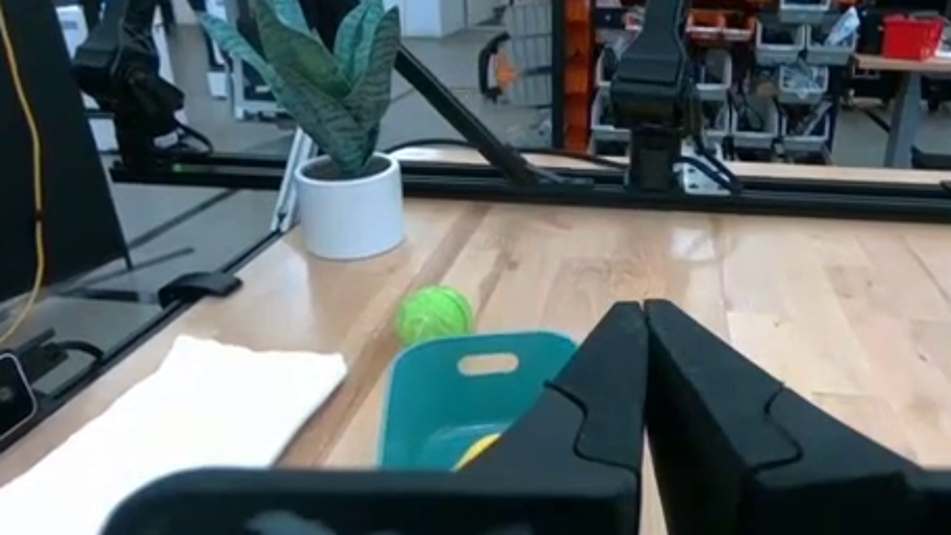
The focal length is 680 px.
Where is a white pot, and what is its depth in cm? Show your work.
Location: (350, 207)
Opposite edges: (300, 210), (402, 203)
Apparent size = √((402 − 300)² + (210 − 203)²) = 102 px
Actual size ≈ 9.1 cm
Depth = focal length × actual size ÷ apparent size = 680 × 9.1 ÷ 102 = 60.7 cm
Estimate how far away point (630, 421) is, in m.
0.065
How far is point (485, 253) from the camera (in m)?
0.641
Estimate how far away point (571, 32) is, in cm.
280.3
